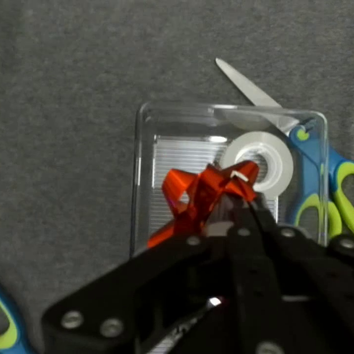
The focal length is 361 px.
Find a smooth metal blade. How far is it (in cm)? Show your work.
Position in the image: (246, 86)
Opposite edges: (215, 62), (269, 105)
Size in the image = sqrt((269 - 215)**2 + (105 - 62)**2) = 69 px
Actual size ~ 5.6 cm
Depth = focal length * actual size / size in the image = 361 * 5.6 / 69 = 29.3 cm
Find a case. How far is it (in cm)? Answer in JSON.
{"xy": [183, 121], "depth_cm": 28.6}
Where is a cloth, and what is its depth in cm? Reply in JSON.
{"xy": [55, 163], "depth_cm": 27.6}
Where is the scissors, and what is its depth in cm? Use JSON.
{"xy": [335, 164], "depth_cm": 29.0}
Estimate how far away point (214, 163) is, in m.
0.29
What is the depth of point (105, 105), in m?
0.28
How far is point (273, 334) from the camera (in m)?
0.07
